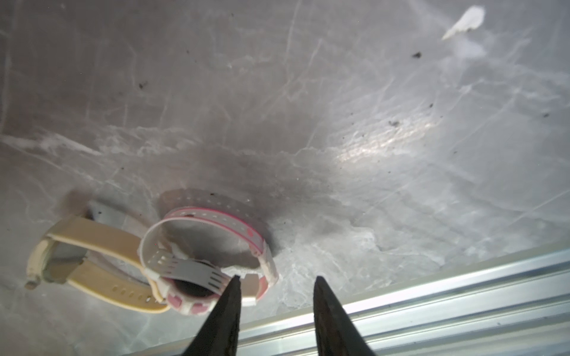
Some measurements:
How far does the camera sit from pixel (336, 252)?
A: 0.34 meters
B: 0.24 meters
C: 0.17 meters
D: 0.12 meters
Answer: D
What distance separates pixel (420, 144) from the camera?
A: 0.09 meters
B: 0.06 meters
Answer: A
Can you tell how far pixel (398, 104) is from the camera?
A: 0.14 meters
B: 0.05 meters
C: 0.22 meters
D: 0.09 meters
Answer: D
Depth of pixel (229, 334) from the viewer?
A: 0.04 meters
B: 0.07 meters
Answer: B
